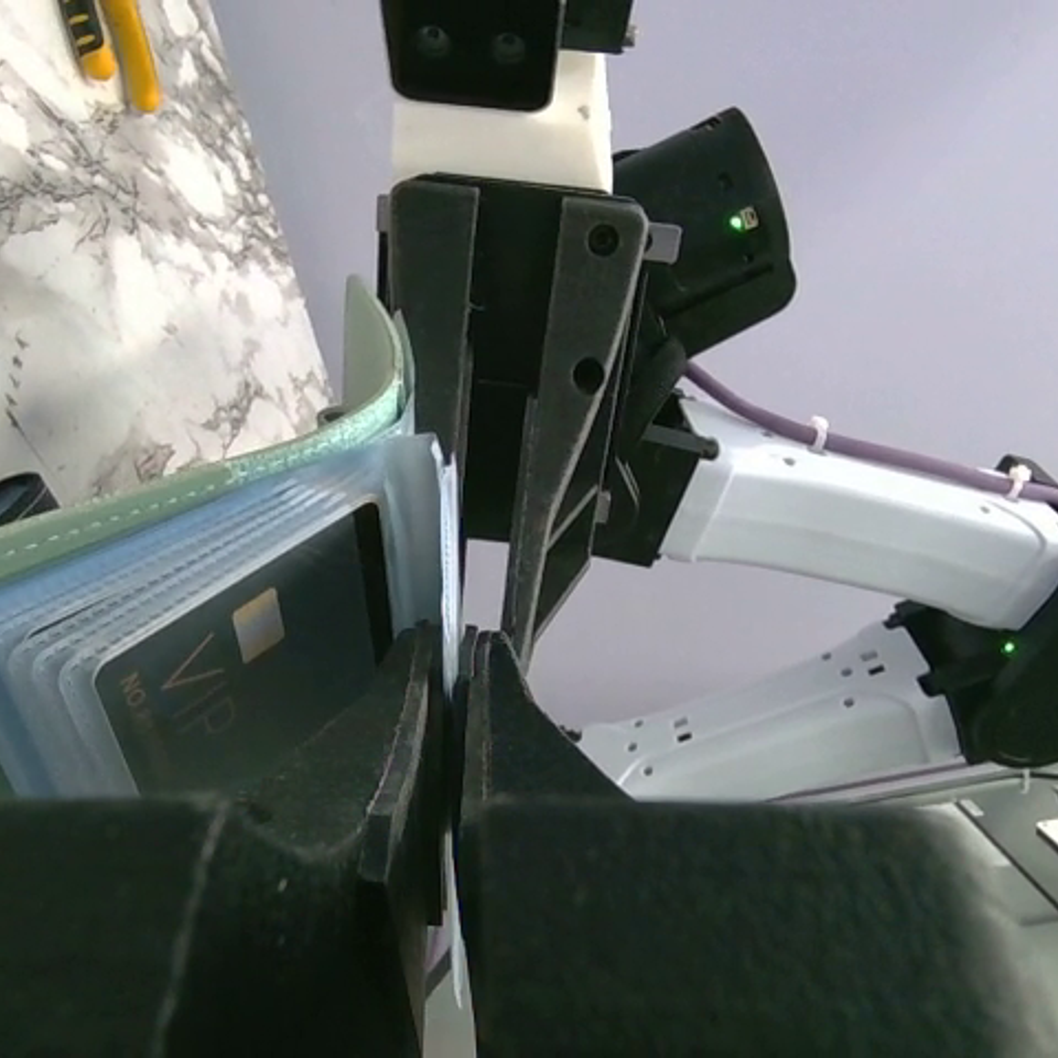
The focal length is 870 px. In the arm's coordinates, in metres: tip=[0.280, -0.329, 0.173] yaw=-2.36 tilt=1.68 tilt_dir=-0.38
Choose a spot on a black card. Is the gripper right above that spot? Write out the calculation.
Black card: pixel (228, 688)
Going straight down, the gripper lands at: (318, 683)
Error right in the picture ≈ -0.010 m
Error up in the picture ≈ -0.011 m
Picture right, in the arm's axes = (cos(yaw), sin(yaw)) = (cos(-2.36), sin(-2.36)) = (-0.710, -0.704)
Picture up, in the arm's axes = (-sin(yaw), cos(yaw)) = (0.704, -0.710)
Move = error right * picture right + error up * picture up = -0.010 * (-0.710, -0.704) + (-0.011) * (0.704, -0.710) = (-0.001, 0.015) m
Target = tip + move = (0.280, -0.329) + (-0.001, 0.015) = (0.279, -0.314) m
Distance to move = sqrt((-0.001)^2 + 0.015^2) = 0.015 m
Lined up (within 0.02 m)? 0.015 < 0.02, so yes
